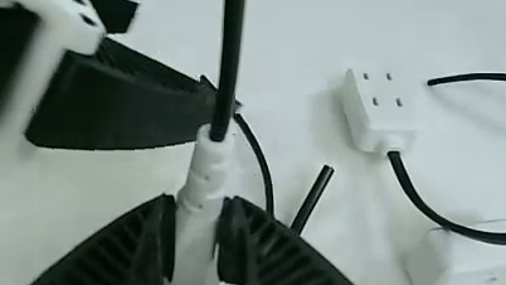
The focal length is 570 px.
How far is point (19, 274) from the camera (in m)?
0.235
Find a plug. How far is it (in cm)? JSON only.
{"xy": [375, 101], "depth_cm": 27.6}
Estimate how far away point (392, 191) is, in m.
0.272
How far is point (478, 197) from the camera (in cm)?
27.2
